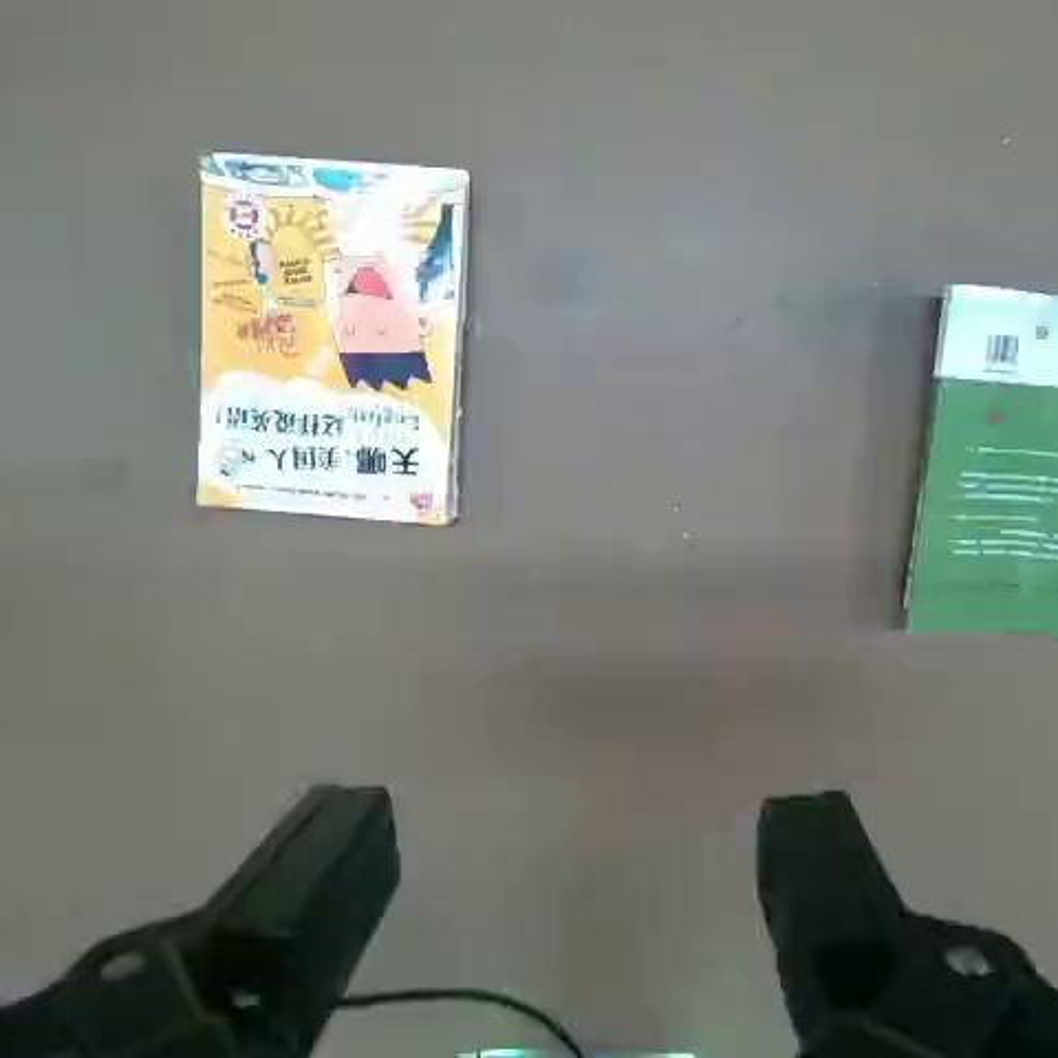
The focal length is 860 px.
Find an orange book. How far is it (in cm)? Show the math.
Position in the image: (329, 338)
Endpoints: (324, 513), (335, 161)
Apparent size = sqrt((335 - 324)**2 + (513 - 161)**2) = 352 px
Physical size ~ 23.6 cm
Depth = focal length * physical size / apparent size = 860 * 23.6 / 352 = 57.7 cm
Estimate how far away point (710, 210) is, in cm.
58.9
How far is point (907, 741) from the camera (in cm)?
65.0
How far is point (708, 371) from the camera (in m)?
0.606
